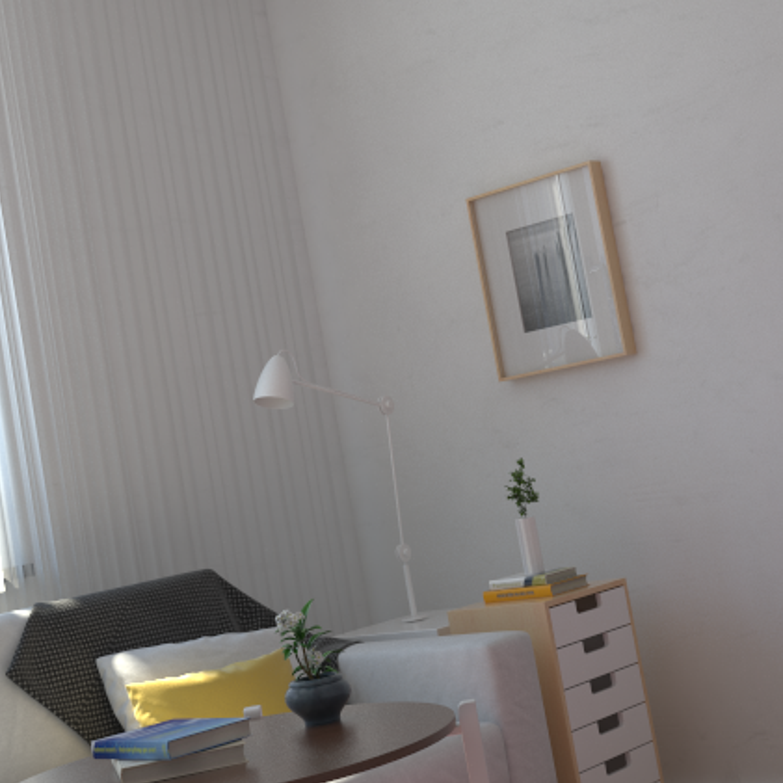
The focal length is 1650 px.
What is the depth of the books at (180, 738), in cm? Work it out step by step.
Edge pixels: (92, 754), (250, 723)
Physical size ~ 21.1 cm
Size in pixels = sqrt((250 - 92)**2 + (754 - 723)**2) = 161 px
Distance = focal length * physical size / size in pixels = 1650 * 21.1 / 161 = 216.2 cm
